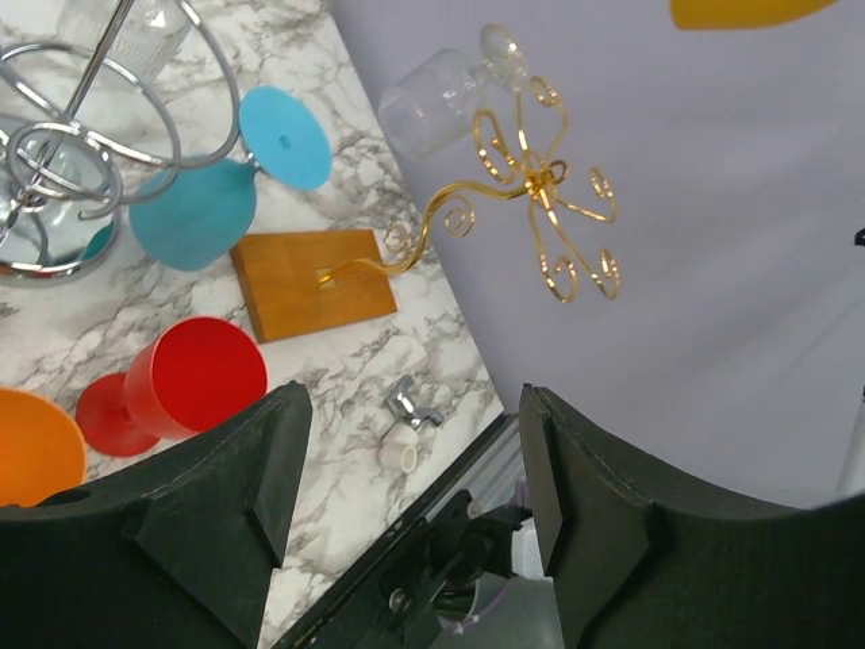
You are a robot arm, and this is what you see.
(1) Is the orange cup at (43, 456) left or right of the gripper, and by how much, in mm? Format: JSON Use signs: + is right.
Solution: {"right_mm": -228}
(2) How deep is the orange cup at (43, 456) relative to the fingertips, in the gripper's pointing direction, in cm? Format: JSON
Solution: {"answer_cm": 6.2}
